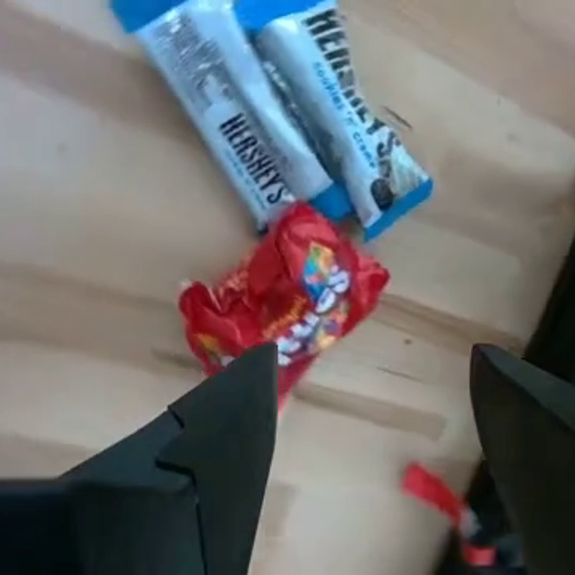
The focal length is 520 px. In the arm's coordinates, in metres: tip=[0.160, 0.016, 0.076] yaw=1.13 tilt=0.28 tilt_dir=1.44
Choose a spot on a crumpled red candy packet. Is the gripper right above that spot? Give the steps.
Crumpled red candy packet: at (286, 304)
Going straight down, the gripper lands at: (319, 290)
Error right in the picture ≈ -0.010 m
Error up in the picture ≈ -0.004 m
Picture right, in the arm's axes = (cos(yaw), sin(yaw)) = (cos(1.13), sin(1.13)) = (0.427, 0.904)
Picture up, in the arm's axes = (-sin(yaw), cos(yaw)) = (-0.904, 0.427)
Move = error right × picture right + error up × picture up = -0.010 × (0.427, 0.904) + (-0.004) × (-0.904, 0.427) = (-0.001, -0.011) m
Goal = tip + move = (0.160, 0.016) + (-0.001, -0.011) = (0.159, 0.005) m
Length of the move = √((-0.001)² + (-0.011)²) = 0.011 m
Lined up (within 0.02 m)? 0.011 < 0.02, so yes
